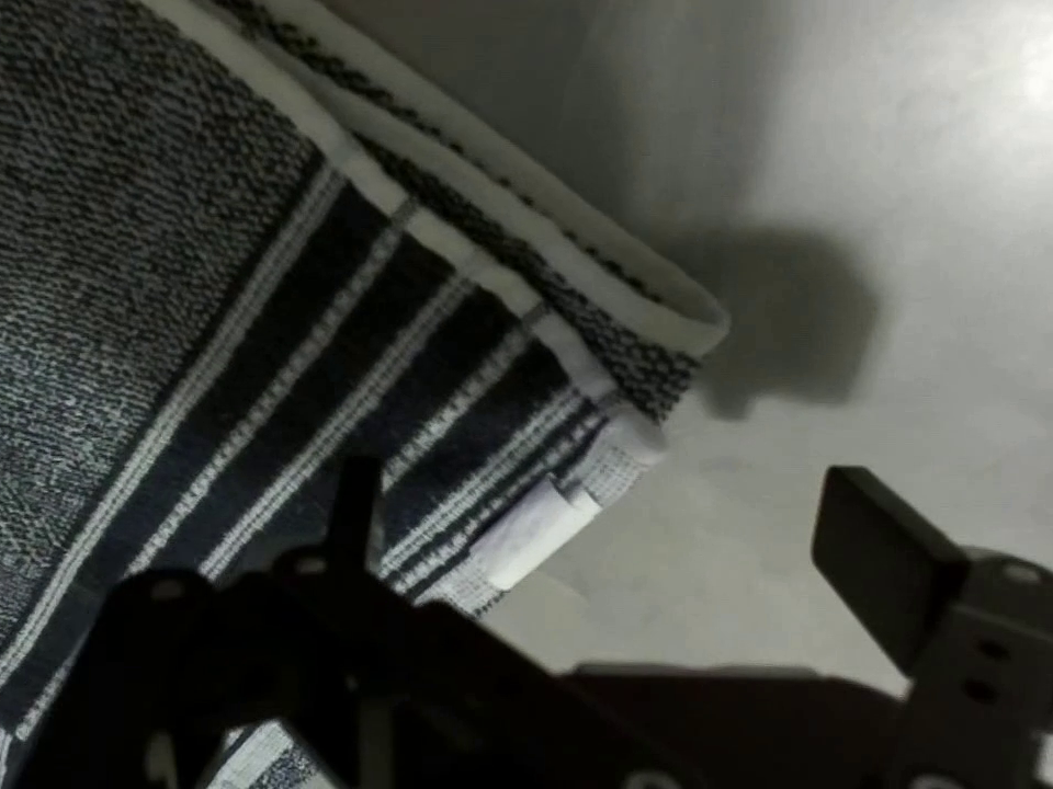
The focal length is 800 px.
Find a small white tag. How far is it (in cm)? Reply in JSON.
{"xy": [547, 518], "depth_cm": 20.3}
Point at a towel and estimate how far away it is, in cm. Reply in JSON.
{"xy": [187, 270], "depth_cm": 21.0}
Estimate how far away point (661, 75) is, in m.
0.172
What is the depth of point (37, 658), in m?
0.312
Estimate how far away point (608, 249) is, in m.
0.191
